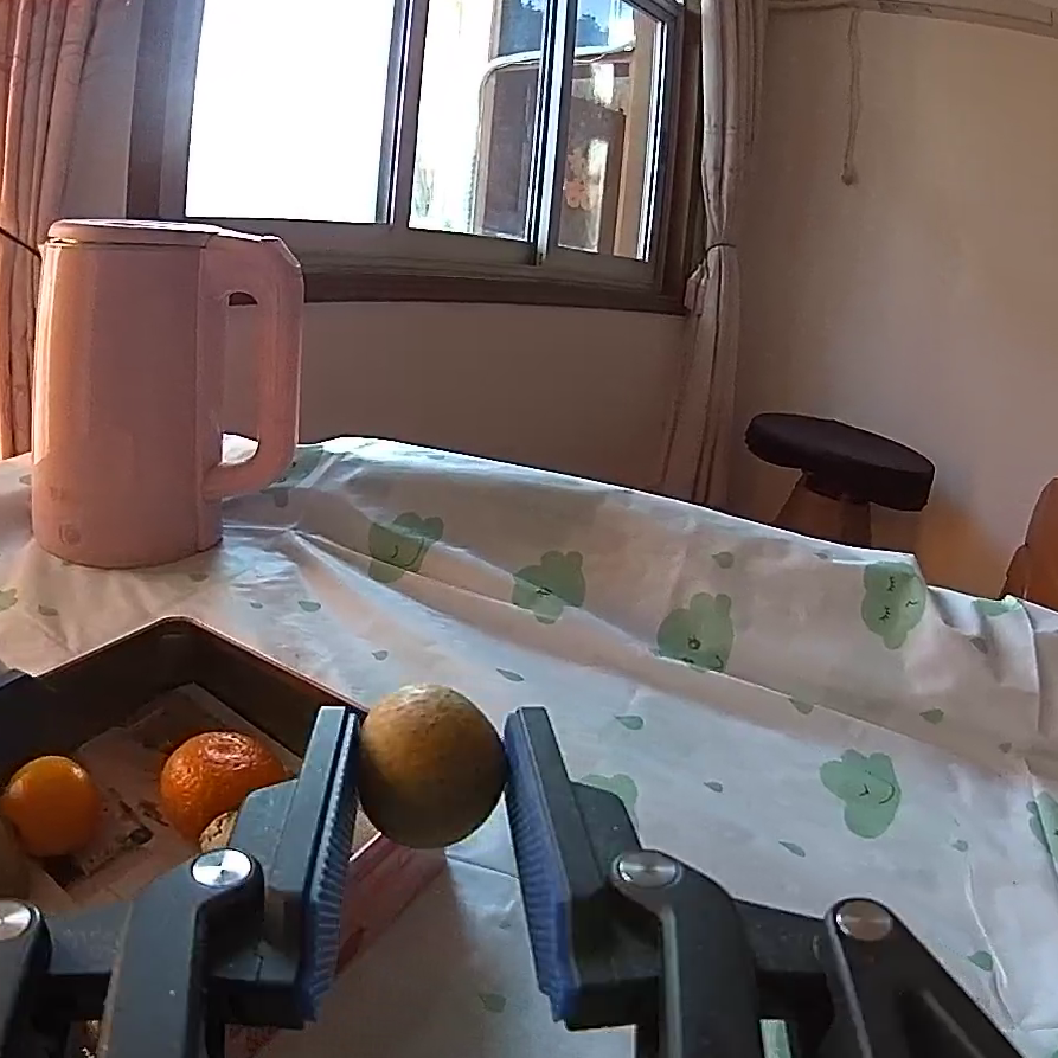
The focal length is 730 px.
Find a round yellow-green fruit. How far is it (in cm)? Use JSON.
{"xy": [429, 763], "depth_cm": 10.6}
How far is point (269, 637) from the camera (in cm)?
37.5
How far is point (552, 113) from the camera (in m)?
1.640
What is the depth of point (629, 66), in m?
1.846
